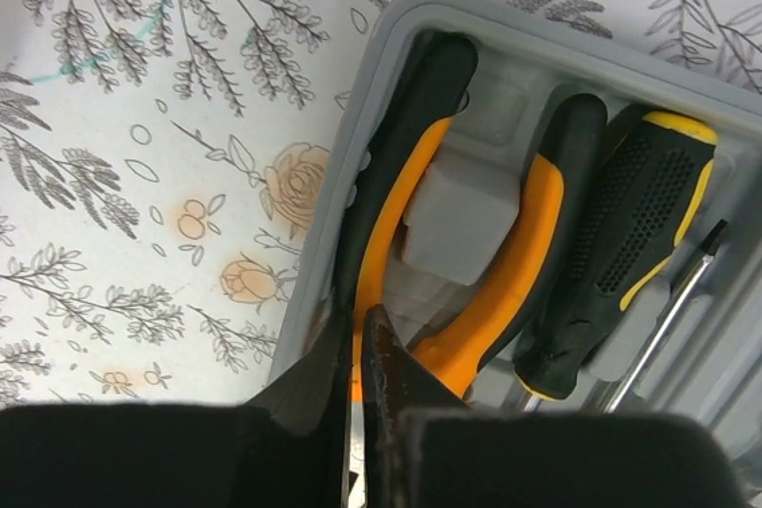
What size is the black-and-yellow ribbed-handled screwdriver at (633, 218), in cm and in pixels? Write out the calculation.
Physical size: about 8.6 cm
Edges: (548, 399), (682, 116)
Apparent size = sqrt((682 - 548)^2 + (399 - 116)^2) = 313 px
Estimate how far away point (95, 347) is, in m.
0.191
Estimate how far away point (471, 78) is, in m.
0.135
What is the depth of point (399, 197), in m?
0.131
